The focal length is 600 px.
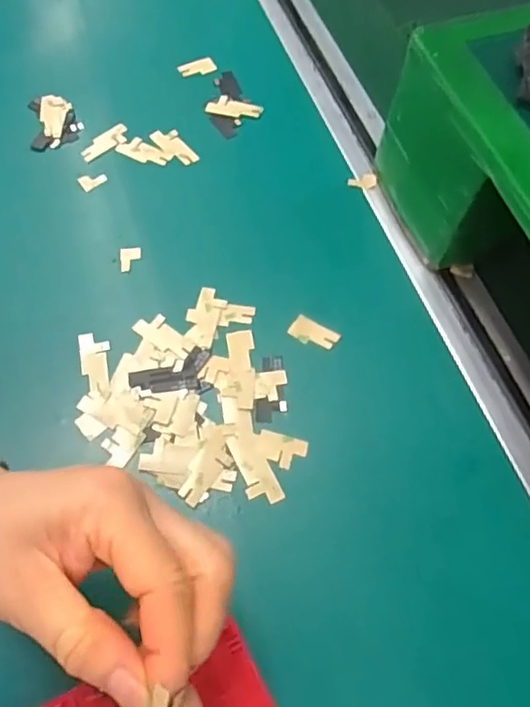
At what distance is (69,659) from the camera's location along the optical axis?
0.183 meters

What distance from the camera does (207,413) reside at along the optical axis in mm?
343

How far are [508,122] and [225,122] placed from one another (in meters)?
0.208

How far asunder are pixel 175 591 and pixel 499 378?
247 millimetres

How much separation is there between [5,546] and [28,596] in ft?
0.058

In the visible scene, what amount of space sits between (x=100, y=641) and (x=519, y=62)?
0.315 metres

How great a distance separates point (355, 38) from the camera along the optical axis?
0.554m

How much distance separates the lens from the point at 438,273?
391 millimetres

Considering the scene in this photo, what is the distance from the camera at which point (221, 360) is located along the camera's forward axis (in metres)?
0.354

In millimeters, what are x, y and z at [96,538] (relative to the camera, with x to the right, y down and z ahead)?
(-56, 60, 194)

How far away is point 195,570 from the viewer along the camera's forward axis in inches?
7.97

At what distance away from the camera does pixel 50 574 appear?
0.194m

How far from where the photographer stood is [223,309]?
36.7cm

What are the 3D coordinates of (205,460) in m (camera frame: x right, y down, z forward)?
(-0.034, 0.057, 0.328)

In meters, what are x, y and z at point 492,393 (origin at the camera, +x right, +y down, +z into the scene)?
(0.124, 0.021, 0.360)

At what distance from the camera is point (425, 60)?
0.322m
